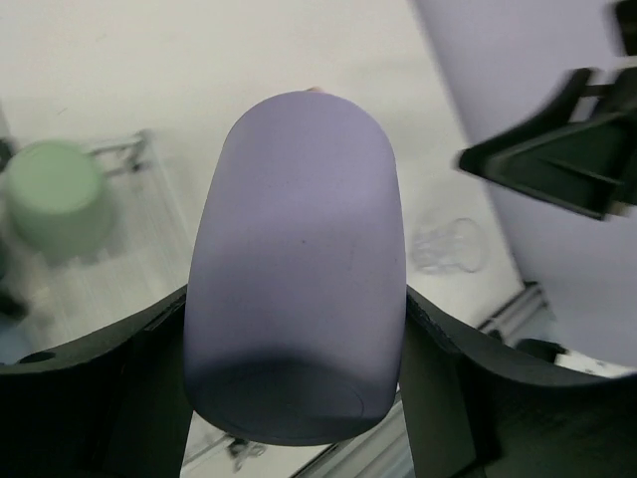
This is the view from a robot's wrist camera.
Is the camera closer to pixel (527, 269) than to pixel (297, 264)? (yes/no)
No.

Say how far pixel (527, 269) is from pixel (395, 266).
~83.4 cm.

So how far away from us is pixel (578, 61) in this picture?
~63.8 cm.

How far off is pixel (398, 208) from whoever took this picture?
~12.6 cm.

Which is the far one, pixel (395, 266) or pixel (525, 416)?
Pixel (395, 266).

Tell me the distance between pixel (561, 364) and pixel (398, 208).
~51.2 cm.

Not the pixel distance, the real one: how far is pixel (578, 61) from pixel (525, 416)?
~77.9 cm.

